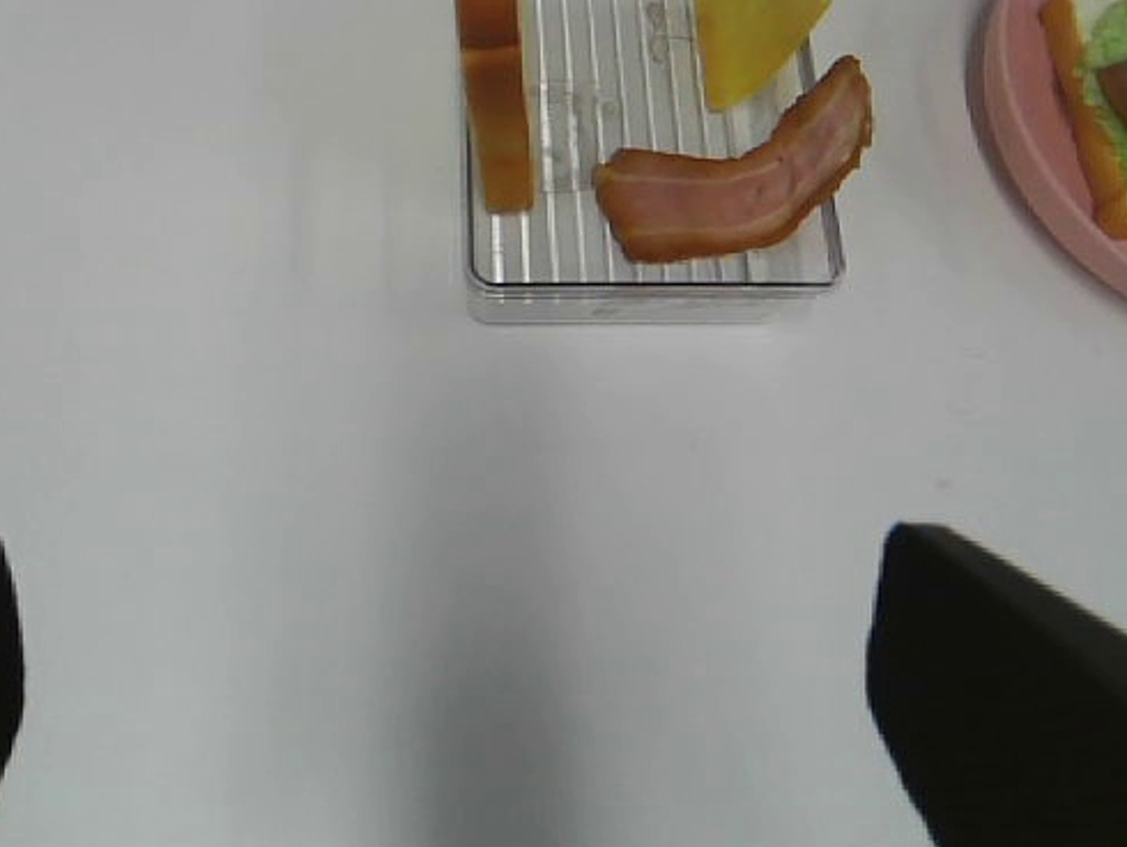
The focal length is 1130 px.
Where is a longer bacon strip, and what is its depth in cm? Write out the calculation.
Location: (670, 203)
Edges: (615, 231), (870, 124)
Size in pixels = sqrt((870 - 615)**2 + (231 - 124)**2) = 277 px
True size ~ 10.3 cm
Depth = focal length * true size / size in pixels = 1130 * 10.3 / 277 = 42.0 cm
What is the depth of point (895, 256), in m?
0.458
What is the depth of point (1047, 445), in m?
0.434
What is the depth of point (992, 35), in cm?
46.3
